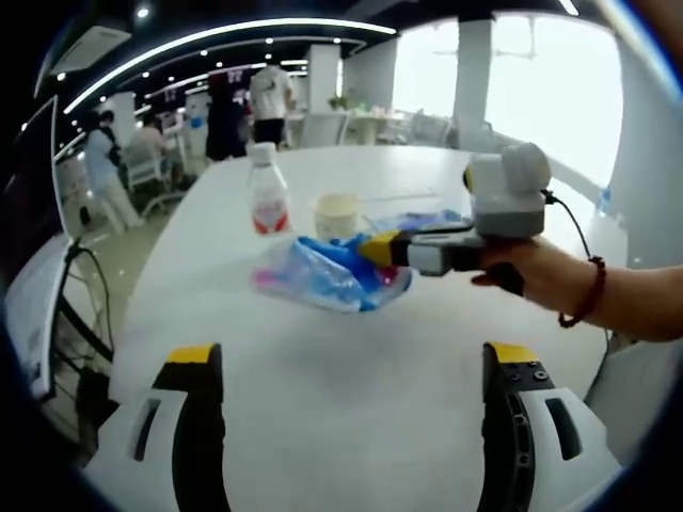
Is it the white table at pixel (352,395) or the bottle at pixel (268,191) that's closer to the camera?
The white table.
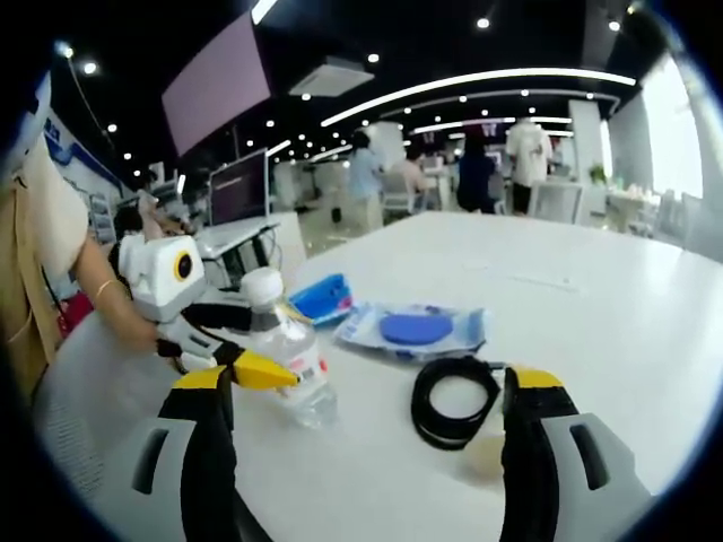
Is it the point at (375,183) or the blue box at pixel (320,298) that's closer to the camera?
The blue box at pixel (320,298).
